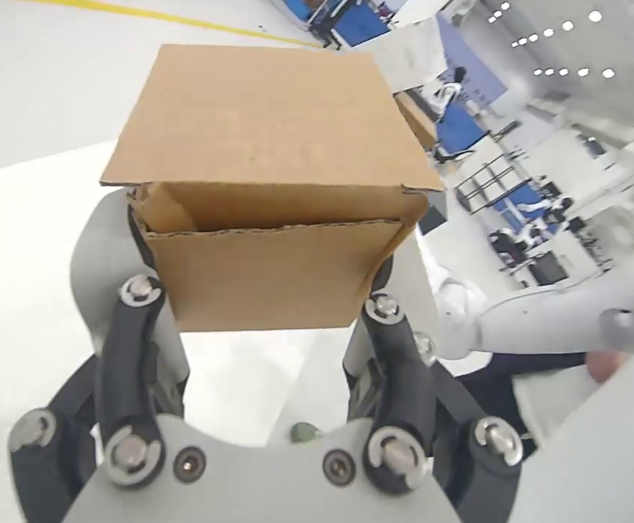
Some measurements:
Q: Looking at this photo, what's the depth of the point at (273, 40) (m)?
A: 4.28
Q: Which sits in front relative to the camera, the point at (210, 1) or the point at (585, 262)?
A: point at (210, 1)
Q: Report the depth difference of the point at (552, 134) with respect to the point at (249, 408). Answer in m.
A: 7.15
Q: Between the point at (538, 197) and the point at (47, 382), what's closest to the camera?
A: point at (47, 382)
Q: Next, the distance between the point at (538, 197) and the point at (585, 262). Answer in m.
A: 1.65
